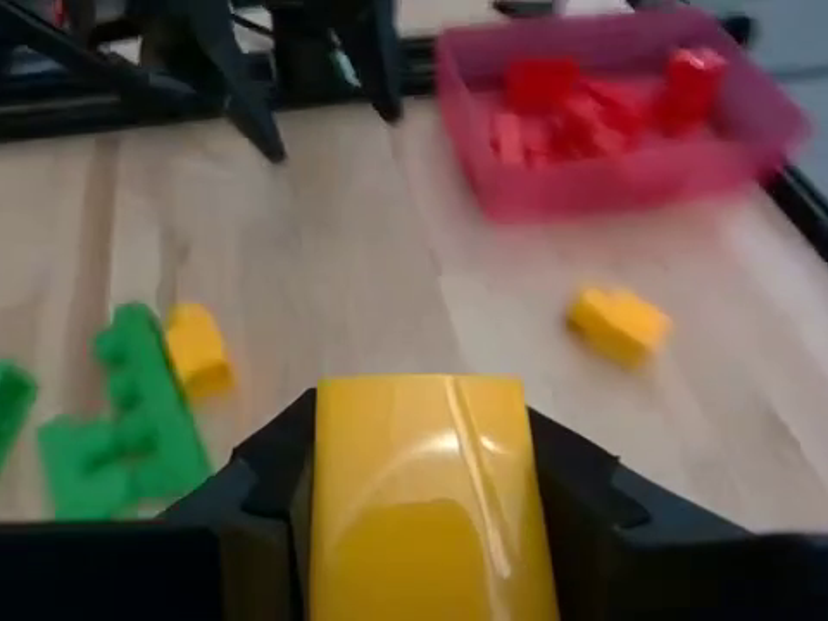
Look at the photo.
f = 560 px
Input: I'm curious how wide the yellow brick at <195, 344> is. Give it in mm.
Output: 33 millimetres
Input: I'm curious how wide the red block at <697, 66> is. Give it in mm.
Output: 47 millimetres
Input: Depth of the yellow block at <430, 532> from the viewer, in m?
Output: 0.069 metres
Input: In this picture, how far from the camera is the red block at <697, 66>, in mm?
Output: 461 millimetres
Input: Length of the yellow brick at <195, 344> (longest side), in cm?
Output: 6.2 centimetres
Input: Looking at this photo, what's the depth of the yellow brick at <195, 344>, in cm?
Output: 34.1 centimetres
